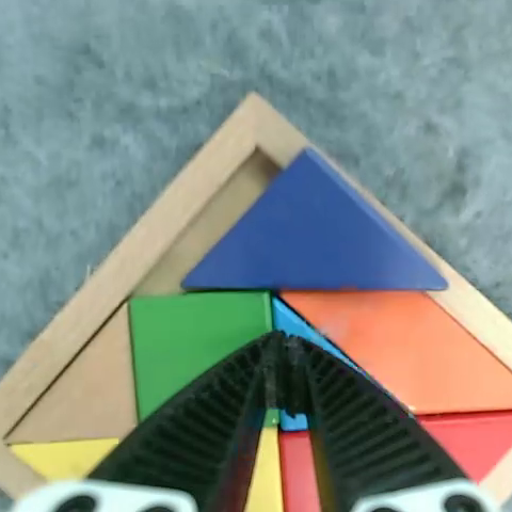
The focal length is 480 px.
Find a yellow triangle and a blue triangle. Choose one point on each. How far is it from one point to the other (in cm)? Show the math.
Yellow triangle: pixel (67, 459), depth ≈ 12.3 cm
Blue triangle: pixel (312, 235), depth ≈ 12.0 cm
Difference in the image plane ≈ 8.4 cm
Depth difference = 12.3 − 12.0 = 0.3 cm
Total distance = √(difference in the image plane² + depth difference²) = √(8.4² + 0.3²) = 8.4 cm
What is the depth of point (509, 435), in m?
0.125
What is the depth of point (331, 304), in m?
0.122
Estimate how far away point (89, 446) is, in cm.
12.3
